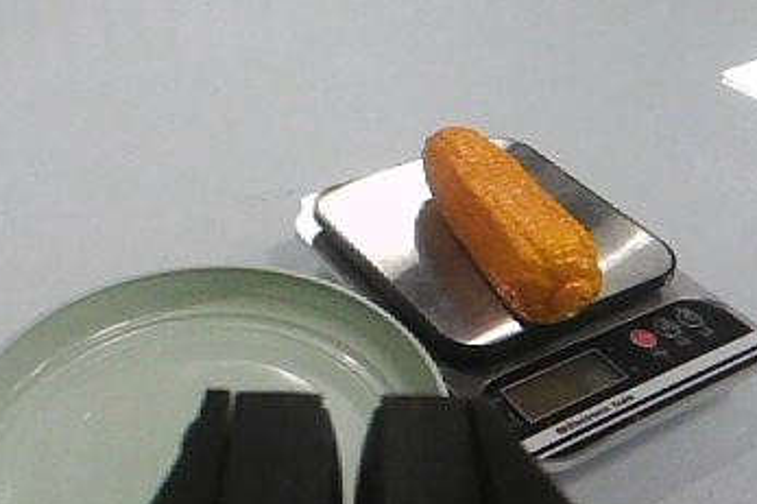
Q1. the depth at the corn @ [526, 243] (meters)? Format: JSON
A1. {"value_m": 0.453}

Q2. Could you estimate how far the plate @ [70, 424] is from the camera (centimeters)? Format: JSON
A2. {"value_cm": 44.6}

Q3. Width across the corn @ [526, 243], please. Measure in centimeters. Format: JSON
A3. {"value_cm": 4.4}

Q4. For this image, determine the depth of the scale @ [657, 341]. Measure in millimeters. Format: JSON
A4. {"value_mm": 481}

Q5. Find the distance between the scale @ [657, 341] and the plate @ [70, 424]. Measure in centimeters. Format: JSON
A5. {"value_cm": 25.8}

